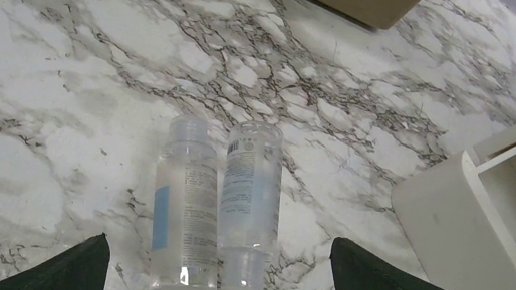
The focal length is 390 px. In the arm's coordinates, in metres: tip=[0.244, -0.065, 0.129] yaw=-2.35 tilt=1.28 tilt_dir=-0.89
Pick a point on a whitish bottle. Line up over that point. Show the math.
Whitish bottle: at (184, 237)
Where the gripper would land: (171, 283)
Error right in the picture: about 0.004 m
Error up in the picture: about 0.027 m
Picture right, in the arm's axes = (cos(yaw), sin(yaw)) = (cos(-2.35), sin(-2.35)) = (-0.703, -0.711)
Picture up, in the arm's axes = (-sin(yaw), cos(yaw)) = (0.711, -0.703)
Move = error right * picture right + error up * picture up = 0.004 * (-0.703, -0.711) + 0.027 * (0.711, -0.703) = (0.016, -0.022) m
Goal = tip + move = (0.244, -0.065) + (0.016, -0.022) = (0.260, -0.087) m
Length of the move = sqrt(0.016^2 + (-0.022)^2) = 0.027 m
Already lined up (within 0.02 m)? 0.027 >= 0.02, so no
